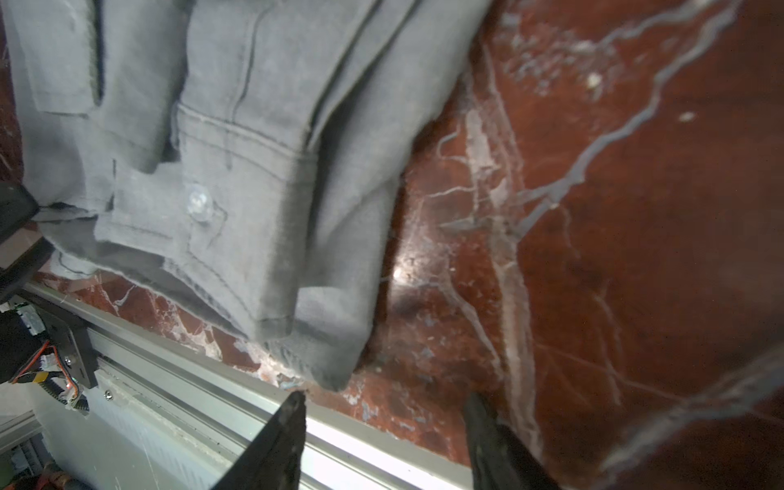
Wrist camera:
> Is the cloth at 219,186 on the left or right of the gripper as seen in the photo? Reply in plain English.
Left, judging by the image.
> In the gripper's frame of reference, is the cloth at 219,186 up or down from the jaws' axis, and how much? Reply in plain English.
The gripper should go 6.6 centimetres up.
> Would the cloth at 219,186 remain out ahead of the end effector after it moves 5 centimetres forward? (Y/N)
N
